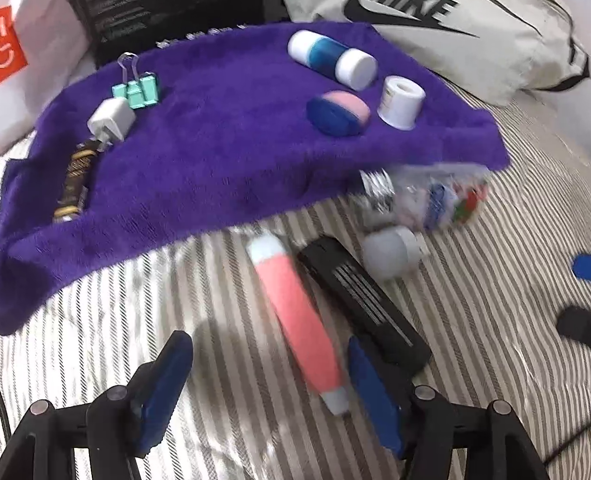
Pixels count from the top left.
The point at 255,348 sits 12.0cm from the camera.
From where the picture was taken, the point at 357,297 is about 12.2cm away.
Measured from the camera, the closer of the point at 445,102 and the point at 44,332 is the point at 44,332.
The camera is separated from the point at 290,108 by 20.0cm.
